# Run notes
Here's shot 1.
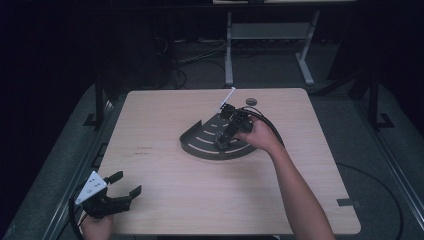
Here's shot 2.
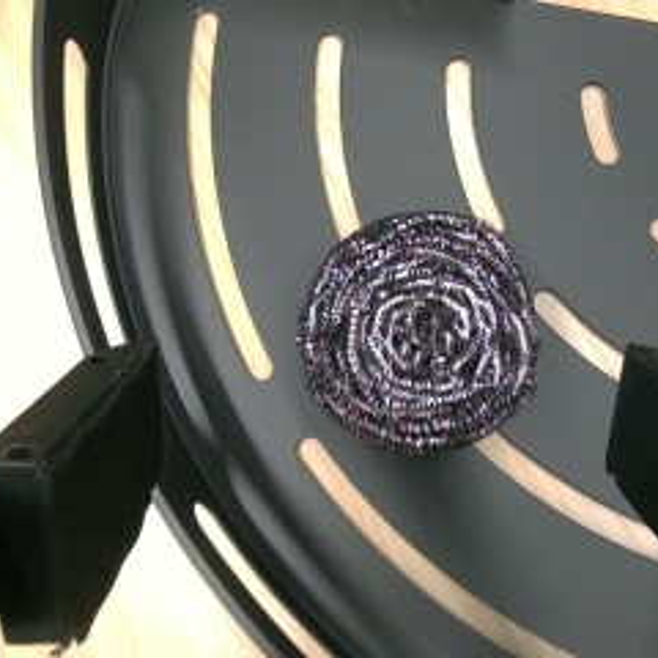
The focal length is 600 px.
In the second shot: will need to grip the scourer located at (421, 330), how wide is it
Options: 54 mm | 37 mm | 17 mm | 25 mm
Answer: 54 mm
